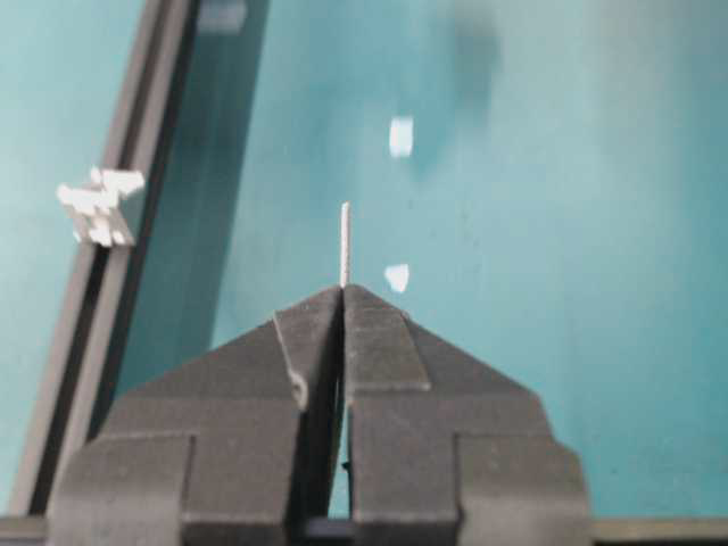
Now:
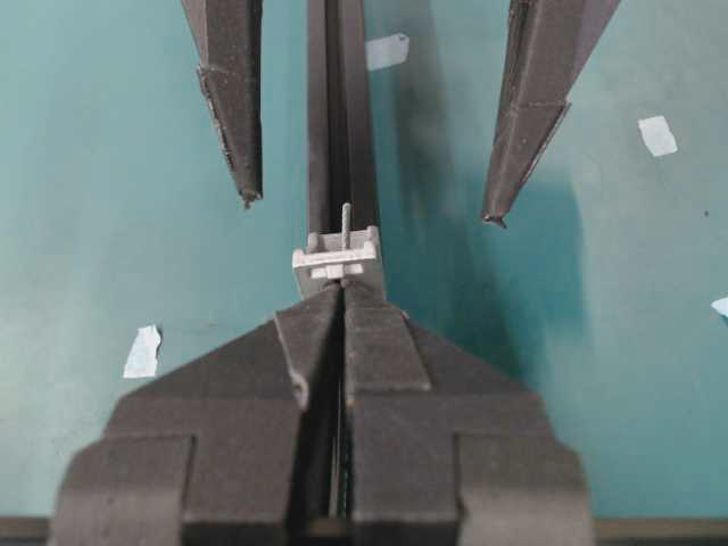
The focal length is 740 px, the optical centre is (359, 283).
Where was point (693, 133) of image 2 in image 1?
[427, 143]
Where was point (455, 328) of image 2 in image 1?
[207, 254]
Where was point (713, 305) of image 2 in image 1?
[386, 273]
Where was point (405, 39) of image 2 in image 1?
[245, 12]
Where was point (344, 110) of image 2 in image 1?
[157, 77]
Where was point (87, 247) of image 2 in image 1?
out of view
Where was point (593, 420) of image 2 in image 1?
hidden
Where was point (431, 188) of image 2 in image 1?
[225, 145]
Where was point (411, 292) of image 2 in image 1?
[184, 223]
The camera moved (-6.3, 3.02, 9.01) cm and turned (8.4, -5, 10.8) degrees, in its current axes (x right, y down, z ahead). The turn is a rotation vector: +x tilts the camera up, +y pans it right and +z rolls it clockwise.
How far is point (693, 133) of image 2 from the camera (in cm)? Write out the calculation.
Same point in image 1: (427, 143)
Lens distortion: small
Corrected for the turn = (427, 143) rotated by (-8.4, 5, -10.8) degrees = (473, 236)
Shift in x = 473 - 693 = -220 px
Pixels from centre = 473 - 359 = 114 px
Depth = (focal length × move right - pixels from centre × move ahead) / shift = (740 × (-6.3) - 114 × 9.01) / (-220) = (-4662 - 1027.14) / (-220) = -5689.14 / (-220) = 25.9 cm
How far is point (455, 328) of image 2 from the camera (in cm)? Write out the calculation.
Same point in image 1: (207, 254)
Lens distortion: small
Corrected for the turn = (207, 254) rotated by (-8.4, 5, -10.8) degrees = (280, 385)
Shift in x = 280 - 455 = -175 px
Pixels from centre = 280 - 359 = -79 px
Depth = (focal length × move right - pixels from centre × move ahead) / shift = (740 × (-6.3) - (-79) × 9.01) / (-175) = (-4662 - (-711.79)) / (-175) = -3950.21 / (-175) = 22.6 cm
